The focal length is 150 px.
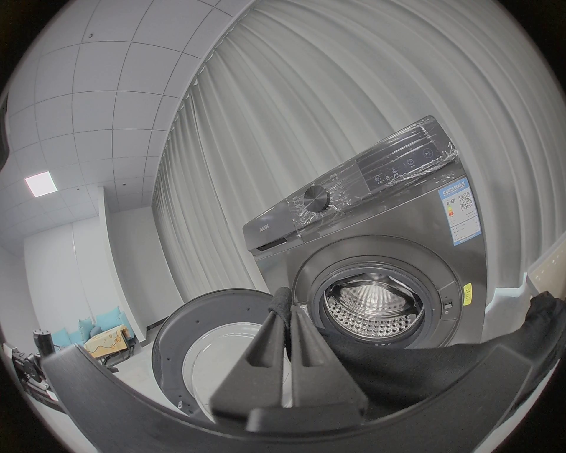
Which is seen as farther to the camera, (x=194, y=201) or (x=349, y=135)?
(x=194, y=201)

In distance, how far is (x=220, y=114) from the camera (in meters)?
1.08

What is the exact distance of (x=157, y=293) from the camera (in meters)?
2.81

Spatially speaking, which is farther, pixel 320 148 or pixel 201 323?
pixel 320 148

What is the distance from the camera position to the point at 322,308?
0.43 meters

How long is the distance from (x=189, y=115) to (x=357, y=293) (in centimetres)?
239.7

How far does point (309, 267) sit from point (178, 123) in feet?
8.43

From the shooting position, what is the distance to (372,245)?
11.79 inches

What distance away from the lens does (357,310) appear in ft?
1.83

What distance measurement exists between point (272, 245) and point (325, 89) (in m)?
0.85

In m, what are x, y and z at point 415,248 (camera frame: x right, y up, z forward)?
(0.263, -0.045, 0.247)

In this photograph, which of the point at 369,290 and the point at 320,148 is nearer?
the point at 369,290

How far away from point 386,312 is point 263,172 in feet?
3.42

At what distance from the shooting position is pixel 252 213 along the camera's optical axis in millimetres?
1055

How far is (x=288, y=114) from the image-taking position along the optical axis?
31.05 inches

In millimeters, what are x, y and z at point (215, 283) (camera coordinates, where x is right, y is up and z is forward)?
(-810, -677, 1667)

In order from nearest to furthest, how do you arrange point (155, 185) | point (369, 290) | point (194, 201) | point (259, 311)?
point (259, 311) < point (369, 290) < point (194, 201) < point (155, 185)

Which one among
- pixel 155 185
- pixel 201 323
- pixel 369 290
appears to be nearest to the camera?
pixel 201 323

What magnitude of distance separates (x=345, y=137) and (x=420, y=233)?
0.63 meters

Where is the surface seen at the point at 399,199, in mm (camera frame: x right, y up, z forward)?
(218, 51, 244)

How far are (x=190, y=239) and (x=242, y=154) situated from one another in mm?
1473

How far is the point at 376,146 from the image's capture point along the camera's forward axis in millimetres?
253

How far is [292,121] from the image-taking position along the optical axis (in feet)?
2.58
